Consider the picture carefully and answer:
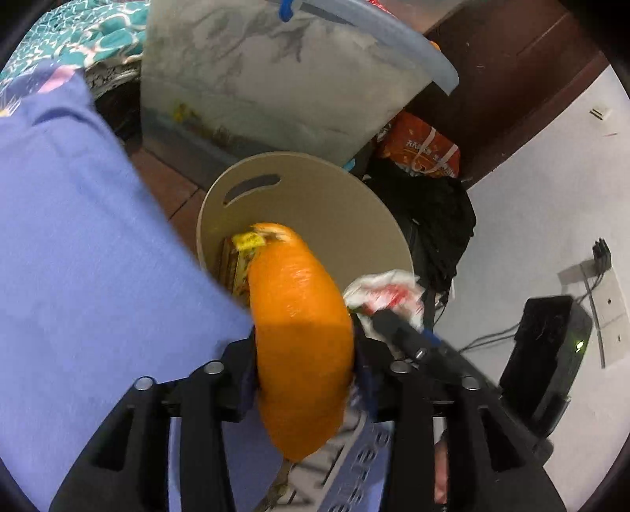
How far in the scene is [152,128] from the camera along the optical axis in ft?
1.06

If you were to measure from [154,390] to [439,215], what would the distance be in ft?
2.50

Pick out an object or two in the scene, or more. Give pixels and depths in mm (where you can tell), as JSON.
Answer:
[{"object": "orange peel", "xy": [301, 339], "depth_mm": 90}, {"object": "beige bin", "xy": [315, 205], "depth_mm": 289}, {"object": "purple bedsheet", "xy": [99, 256]}]

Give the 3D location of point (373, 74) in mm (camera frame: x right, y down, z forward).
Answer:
(63, -187, 176)

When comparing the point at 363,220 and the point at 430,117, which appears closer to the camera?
the point at 363,220

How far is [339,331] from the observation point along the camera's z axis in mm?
95

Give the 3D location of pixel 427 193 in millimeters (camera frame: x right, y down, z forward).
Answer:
(360, -218, 652)

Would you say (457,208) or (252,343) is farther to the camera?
(457,208)

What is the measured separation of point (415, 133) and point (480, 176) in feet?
1.11

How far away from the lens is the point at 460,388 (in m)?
0.07

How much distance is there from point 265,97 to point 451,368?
0.990 feet

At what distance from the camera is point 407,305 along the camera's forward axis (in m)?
0.16

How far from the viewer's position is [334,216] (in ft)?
0.97

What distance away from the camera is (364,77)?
18.2cm

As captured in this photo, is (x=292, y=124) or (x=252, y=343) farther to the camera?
(x=292, y=124)

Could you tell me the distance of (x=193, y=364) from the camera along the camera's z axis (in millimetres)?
100

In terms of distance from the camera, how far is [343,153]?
0.28 metres

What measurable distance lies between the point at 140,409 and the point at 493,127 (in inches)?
48.24
